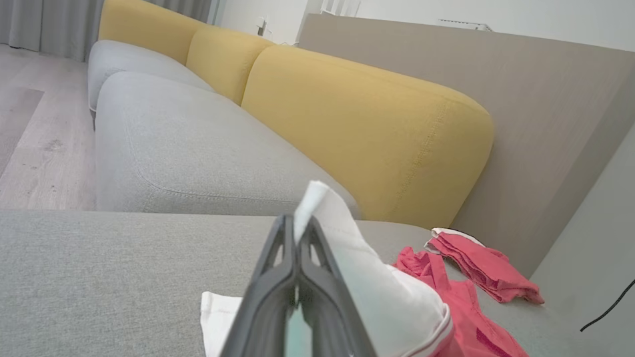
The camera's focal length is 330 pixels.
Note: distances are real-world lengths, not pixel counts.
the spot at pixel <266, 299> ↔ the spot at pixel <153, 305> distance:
224 millimetres.
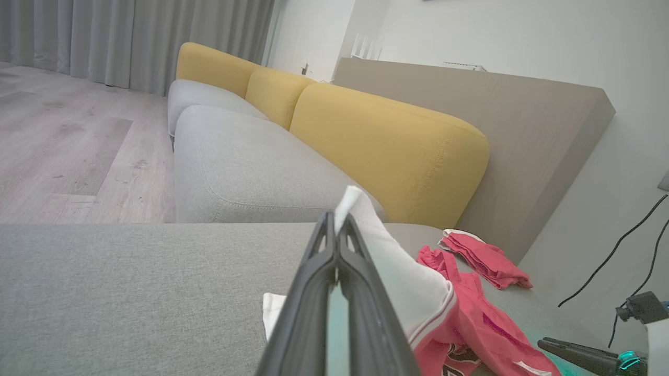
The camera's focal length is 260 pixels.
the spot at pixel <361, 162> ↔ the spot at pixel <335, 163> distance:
183 millimetres.
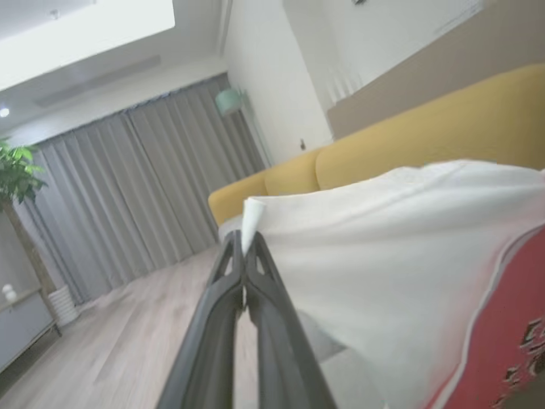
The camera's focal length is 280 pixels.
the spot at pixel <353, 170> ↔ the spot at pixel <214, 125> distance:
2684 millimetres.
